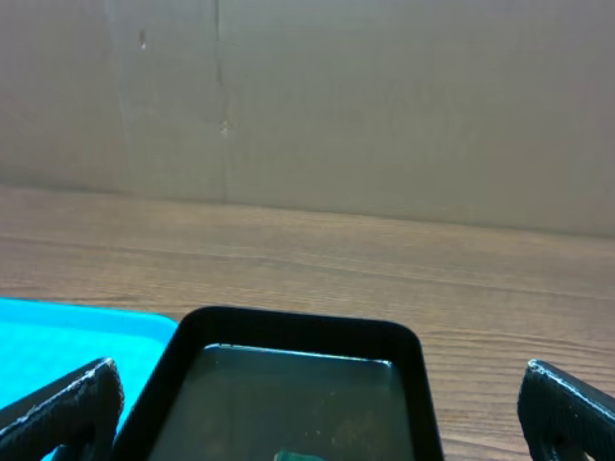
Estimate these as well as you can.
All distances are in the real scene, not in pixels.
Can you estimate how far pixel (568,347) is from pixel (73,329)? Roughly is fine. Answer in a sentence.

Pixel (568,347) lies at a distance from pixel (73,329) of about 45 centimetres.

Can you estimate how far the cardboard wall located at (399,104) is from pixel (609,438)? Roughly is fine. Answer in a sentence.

The cardboard wall located at (399,104) lies at a distance from pixel (609,438) of about 53 centimetres.

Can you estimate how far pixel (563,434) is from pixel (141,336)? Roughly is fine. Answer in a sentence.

Pixel (563,434) lies at a distance from pixel (141,336) of about 35 centimetres.

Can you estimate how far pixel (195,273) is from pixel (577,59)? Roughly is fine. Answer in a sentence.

Pixel (195,273) lies at a distance from pixel (577,59) of about 53 centimetres.

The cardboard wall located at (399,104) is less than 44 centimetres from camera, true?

no

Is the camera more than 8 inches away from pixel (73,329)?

yes

